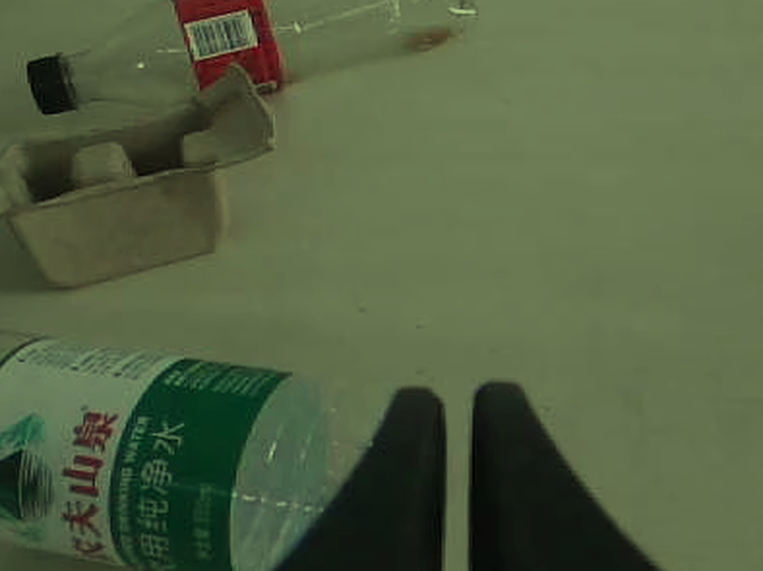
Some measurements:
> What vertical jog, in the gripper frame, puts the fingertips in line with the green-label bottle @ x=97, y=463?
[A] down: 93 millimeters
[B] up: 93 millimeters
[A] down: 93 millimeters
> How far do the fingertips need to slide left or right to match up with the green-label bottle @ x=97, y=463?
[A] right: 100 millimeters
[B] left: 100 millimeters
[B] left: 100 millimeters
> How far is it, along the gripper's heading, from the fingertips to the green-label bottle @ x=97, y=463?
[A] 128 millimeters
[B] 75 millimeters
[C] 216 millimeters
[A] 128 millimeters
